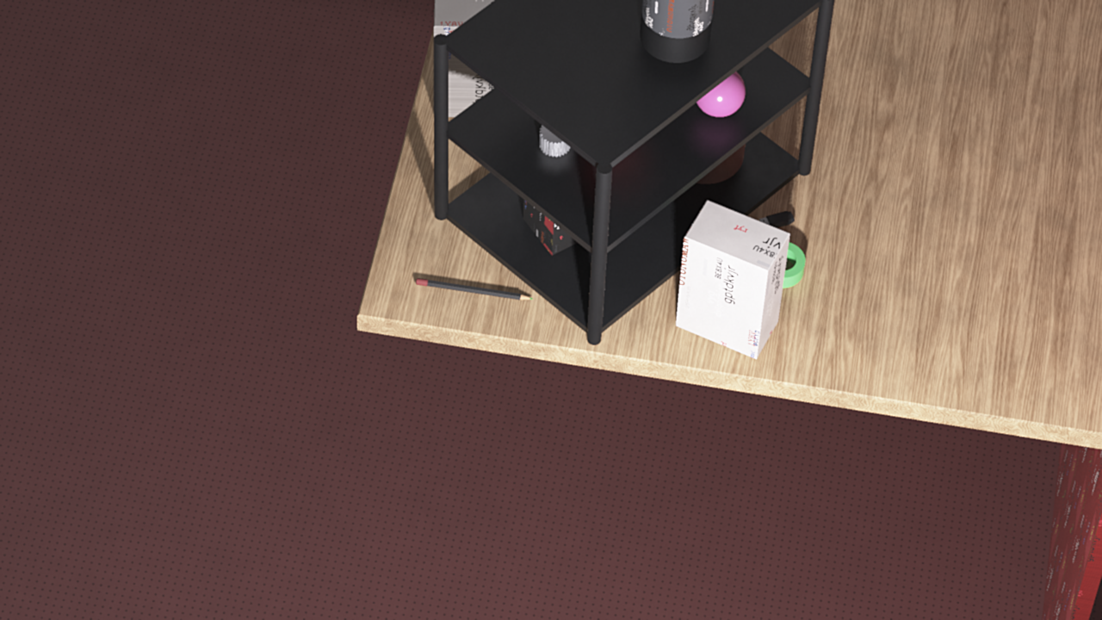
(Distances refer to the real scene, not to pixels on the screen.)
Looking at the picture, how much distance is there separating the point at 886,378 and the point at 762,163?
0.323 meters

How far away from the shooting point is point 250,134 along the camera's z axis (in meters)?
4.875

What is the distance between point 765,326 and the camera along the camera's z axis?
12.137ft

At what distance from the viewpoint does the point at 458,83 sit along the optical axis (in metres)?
3.870

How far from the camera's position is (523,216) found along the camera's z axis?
3822 millimetres

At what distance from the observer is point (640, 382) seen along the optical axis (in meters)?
4.630

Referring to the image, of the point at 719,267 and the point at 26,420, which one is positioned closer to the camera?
the point at 719,267

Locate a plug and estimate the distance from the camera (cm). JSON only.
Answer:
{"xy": [778, 219], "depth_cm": 382.9}

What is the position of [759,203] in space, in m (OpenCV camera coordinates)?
(0.241, -0.123, 3.848)

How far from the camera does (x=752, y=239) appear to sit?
3.616 m

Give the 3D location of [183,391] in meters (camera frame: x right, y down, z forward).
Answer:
(-0.506, 0.112, 4.601)

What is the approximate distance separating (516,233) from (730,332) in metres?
0.281

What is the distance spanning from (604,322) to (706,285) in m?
0.138

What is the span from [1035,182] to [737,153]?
1.160ft

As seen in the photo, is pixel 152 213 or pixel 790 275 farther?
pixel 152 213

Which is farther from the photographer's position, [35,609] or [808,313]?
[35,609]

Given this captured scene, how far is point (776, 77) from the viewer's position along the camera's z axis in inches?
148.07

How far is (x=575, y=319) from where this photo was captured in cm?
373.8
